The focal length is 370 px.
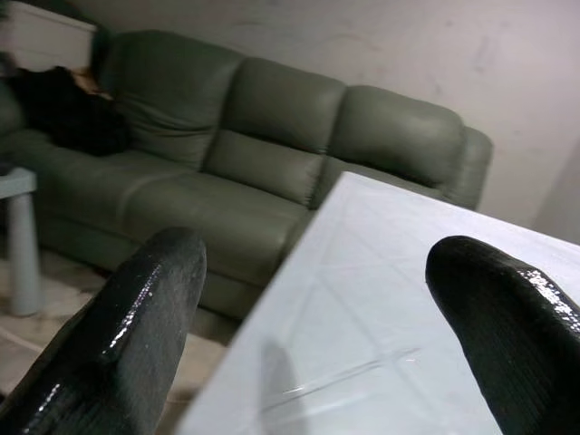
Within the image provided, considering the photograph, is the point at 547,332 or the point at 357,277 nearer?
the point at 547,332

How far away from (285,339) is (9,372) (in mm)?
1004

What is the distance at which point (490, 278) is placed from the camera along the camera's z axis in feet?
0.256

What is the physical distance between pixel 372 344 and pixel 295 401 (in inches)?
3.61

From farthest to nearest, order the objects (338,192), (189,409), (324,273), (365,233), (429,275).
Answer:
(338,192)
(365,233)
(324,273)
(189,409)
(429,275)

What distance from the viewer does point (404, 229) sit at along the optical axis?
1.906ft

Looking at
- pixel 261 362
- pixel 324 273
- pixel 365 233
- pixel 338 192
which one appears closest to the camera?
pixel 261 362

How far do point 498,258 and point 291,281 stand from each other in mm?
261

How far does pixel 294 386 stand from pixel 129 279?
177 millimetres

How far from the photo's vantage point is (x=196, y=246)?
0.311 feet

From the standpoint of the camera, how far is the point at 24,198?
98.0cm

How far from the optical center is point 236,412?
0.190 m

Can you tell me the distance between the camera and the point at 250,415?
0.191m

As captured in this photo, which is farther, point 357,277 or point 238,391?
point 357,277

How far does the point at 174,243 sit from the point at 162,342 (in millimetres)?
23

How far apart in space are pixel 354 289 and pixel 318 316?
7.1 cm

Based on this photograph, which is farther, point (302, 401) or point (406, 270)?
point (406, 270)

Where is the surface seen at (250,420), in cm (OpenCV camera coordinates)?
(-2.2, 10.5, 18.8)

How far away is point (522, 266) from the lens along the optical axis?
0.075 m

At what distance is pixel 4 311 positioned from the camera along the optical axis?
109.7 cm

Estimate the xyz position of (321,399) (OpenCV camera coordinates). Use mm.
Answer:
(16, 107, 215)

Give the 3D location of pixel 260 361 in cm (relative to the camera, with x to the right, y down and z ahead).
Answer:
(-2.1, 9.0, 22.9)

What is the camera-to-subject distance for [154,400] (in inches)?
2.78
